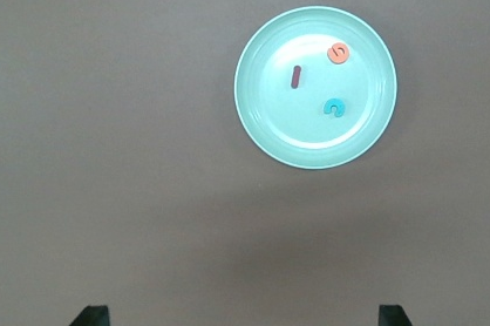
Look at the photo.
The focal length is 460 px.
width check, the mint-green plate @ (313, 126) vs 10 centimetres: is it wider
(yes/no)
yes
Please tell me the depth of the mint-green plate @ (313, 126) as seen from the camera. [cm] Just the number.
57.7
